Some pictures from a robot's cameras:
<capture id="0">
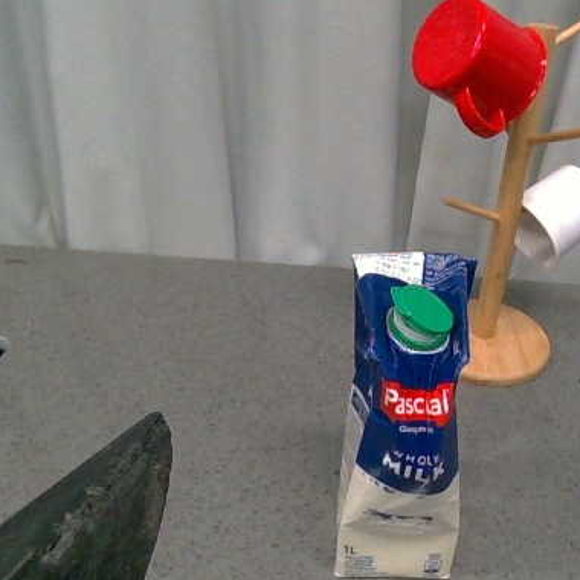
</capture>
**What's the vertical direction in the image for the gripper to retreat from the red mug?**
Down.

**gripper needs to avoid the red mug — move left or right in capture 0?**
Left.

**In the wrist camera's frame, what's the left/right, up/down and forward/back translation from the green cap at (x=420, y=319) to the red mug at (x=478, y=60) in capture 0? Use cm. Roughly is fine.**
5 cm right / 17 cm up / 11 cm forward.

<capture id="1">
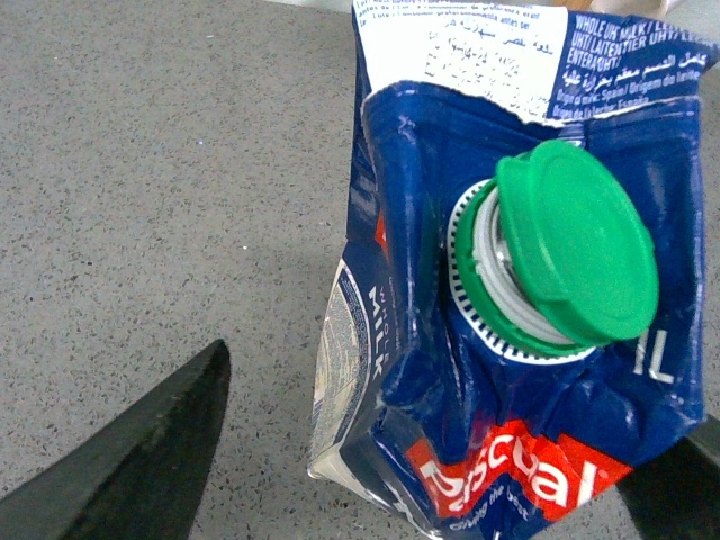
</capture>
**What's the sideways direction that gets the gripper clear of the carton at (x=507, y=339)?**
Left.

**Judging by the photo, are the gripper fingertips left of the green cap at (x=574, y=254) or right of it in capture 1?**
Left.

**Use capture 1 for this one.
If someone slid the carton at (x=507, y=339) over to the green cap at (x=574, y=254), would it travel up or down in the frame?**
Up.

